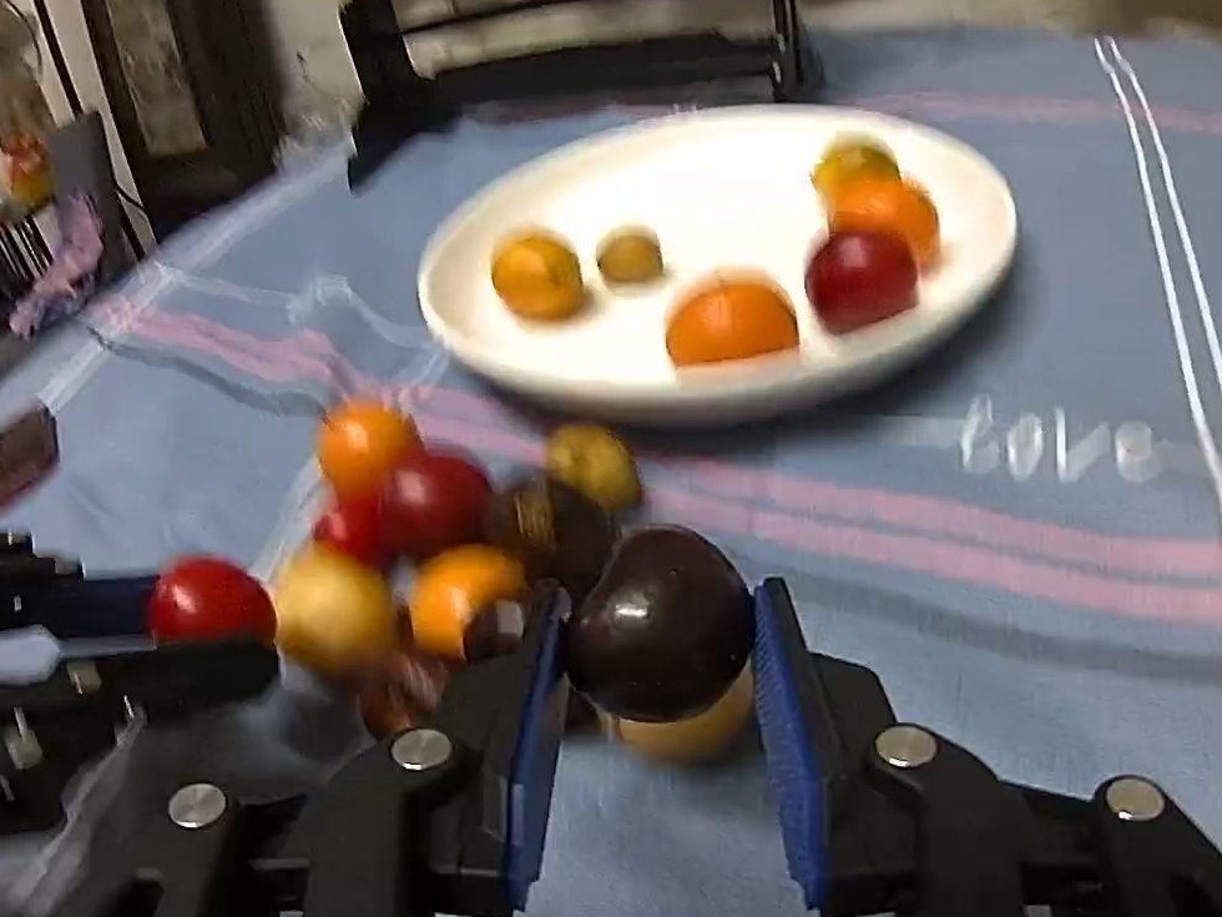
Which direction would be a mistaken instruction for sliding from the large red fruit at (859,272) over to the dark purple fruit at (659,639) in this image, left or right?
right
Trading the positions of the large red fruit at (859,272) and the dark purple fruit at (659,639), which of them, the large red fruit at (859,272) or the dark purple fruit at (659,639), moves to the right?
the dark purple fruit
